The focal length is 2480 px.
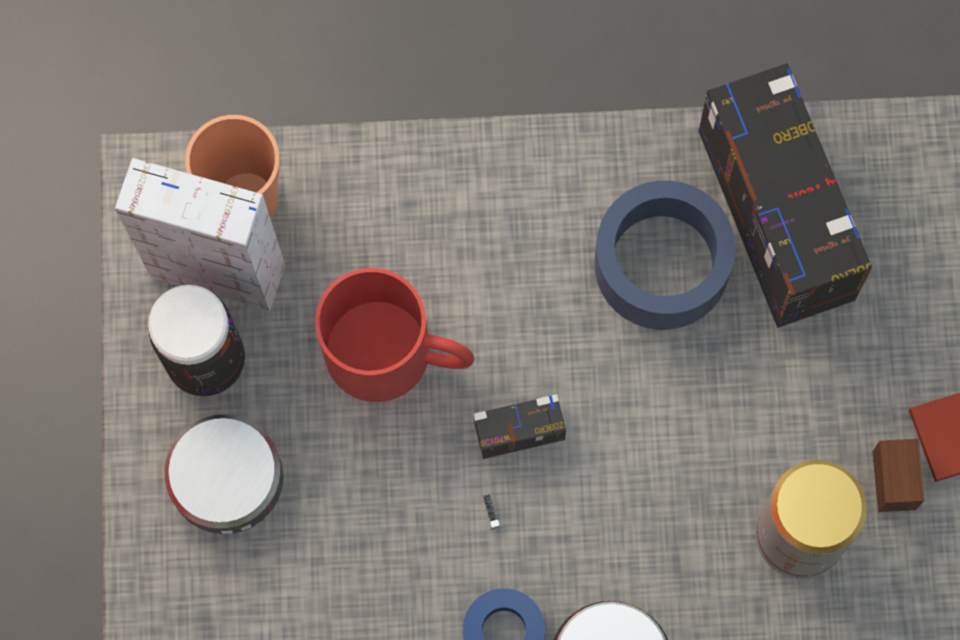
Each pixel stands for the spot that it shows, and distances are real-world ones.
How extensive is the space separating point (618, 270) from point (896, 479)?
0.254 m

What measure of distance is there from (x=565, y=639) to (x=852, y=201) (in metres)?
0.424

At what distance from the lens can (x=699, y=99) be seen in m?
2.669

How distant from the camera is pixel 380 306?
6.158 ft

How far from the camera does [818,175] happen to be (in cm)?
180.6

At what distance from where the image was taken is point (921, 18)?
2.690m

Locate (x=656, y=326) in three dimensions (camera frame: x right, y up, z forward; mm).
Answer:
(133, -5, 1865)

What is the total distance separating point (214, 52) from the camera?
8.826 feet

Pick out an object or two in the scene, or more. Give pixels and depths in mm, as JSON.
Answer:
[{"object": "can", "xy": [223, 474], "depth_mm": 1814}, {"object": "box", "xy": [520, 426], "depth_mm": 1820}]

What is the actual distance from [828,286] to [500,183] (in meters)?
0.272

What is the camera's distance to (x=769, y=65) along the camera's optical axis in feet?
8.787

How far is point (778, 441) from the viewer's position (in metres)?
1.851

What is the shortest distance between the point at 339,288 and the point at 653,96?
0.936 m

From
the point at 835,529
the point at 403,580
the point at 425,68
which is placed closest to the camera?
the point at 835,529

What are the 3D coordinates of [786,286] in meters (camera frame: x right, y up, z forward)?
(0.220, 0.024, 1.786)

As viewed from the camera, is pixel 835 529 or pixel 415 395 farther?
pixel 415 395

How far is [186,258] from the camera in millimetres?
1796
